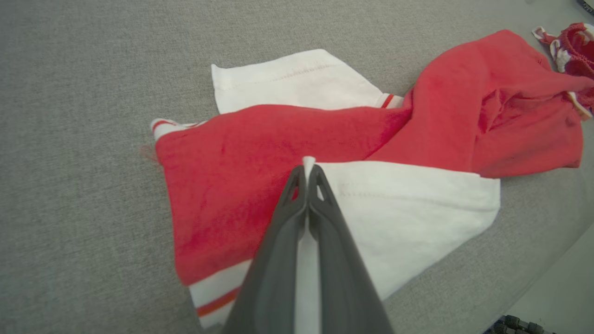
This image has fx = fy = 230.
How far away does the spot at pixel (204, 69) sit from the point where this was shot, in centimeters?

16.7

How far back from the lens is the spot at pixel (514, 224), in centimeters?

19.6

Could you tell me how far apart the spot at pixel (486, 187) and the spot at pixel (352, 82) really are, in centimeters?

11.2

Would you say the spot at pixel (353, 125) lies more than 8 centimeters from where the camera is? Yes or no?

yes

